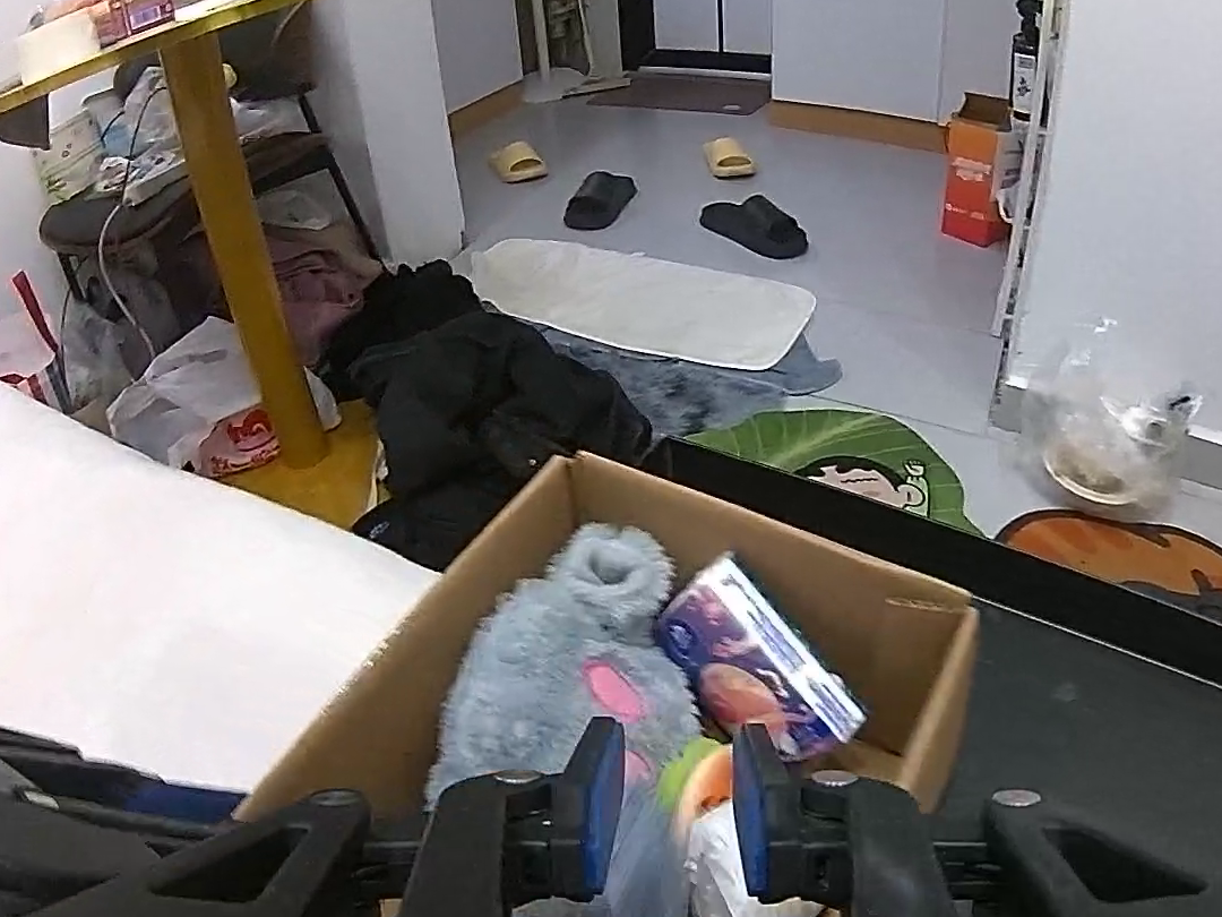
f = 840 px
<question>Would cropping away the left half of this picture keep the plastic bag at (1099, 431) in view?</question>
<answer>yes</answer>
<question>If I poke the plastic bag at (1099, 431) on its right side, will it slide toward the centre of the photo?</question>
<answer>yes</answer>
<question>If claim one is that the plastic bag at (1099, 431) is narrower than the purple tissue pack and claim two is that the plastic bag at (1099, 431) is wider than the purple tissue pack, which is mistaken, claim one or claim two?</question>
<answer>claim one</answer>
